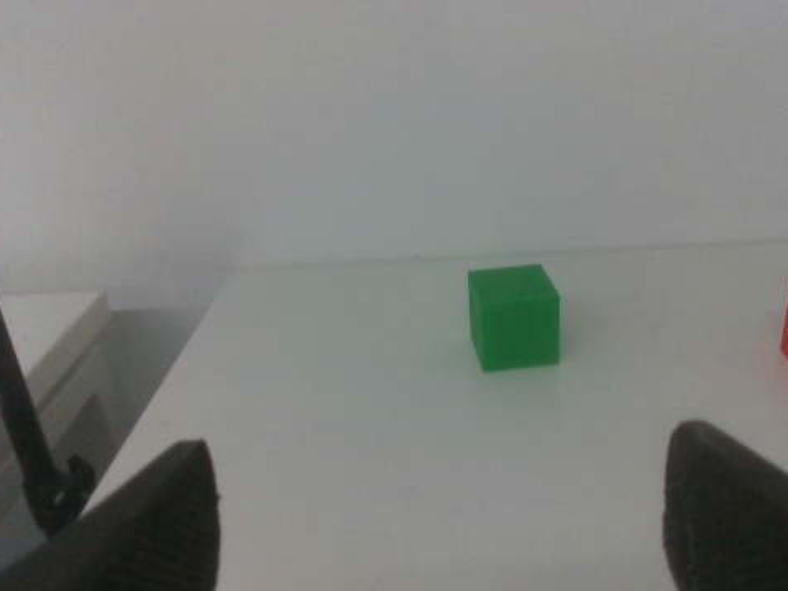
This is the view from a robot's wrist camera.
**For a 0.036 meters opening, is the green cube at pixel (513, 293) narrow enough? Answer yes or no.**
No.

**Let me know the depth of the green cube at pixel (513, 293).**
18.4 inches.

